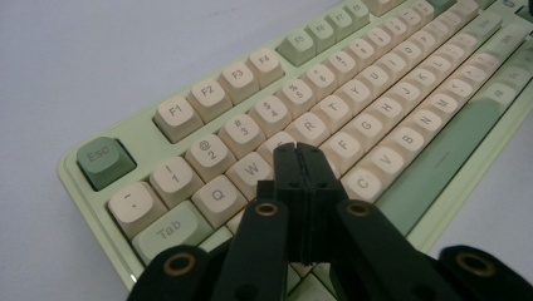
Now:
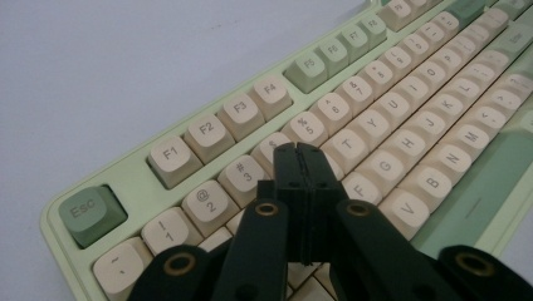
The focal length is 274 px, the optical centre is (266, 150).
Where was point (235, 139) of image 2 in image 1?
[233, 103]
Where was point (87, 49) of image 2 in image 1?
[92, 32]
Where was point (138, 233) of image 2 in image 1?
[147, 179]
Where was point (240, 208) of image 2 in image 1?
[237, 159]
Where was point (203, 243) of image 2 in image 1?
[203, 187]
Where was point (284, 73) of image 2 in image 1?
[277, 49]
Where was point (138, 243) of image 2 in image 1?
[148, 186]
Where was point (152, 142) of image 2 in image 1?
[158, 104]
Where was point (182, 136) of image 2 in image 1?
[186, 97]
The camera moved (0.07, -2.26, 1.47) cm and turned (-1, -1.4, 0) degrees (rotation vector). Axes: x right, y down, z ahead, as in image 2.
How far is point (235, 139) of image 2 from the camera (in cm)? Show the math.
Same point in image 1: (233, 103)
Lens distortion: small
Corrected for the turn = (233, 103) rotated by (1, 1.4, 0) degrees = (240, 98)
Shift in y = 98 − 139 = -41 px
Pixels from centre = 98 − 150 = -52 px
Depth = (focal length × move down − pixels from centre × move ahead) / shift = (274 × (-2.26) − (-52) × 1.47) / (-41) = (-619.24 − (-76.44)) / (-41) = -542.8 / (-41) = 13.2 cm
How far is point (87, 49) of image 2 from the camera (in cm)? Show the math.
Same point in image 1: (92, 32)
Lens distortion: small
Corrected for the turn = (92, 32) rotated by (1, 1.4, 0) degrees = (100, 28)
Shift in y = 28 − 49 = -21 px
Pixels from centre = 28 − 150 = -122 px
Depth = (focal length × move down − pixels from centre × move ahead) / shift = (274 × (-2.26) − (-122) × 1.47) / (-21) = (-619.24 − (-179.34)) / (-21) = -439.9 / (-21) = 20.9 cm
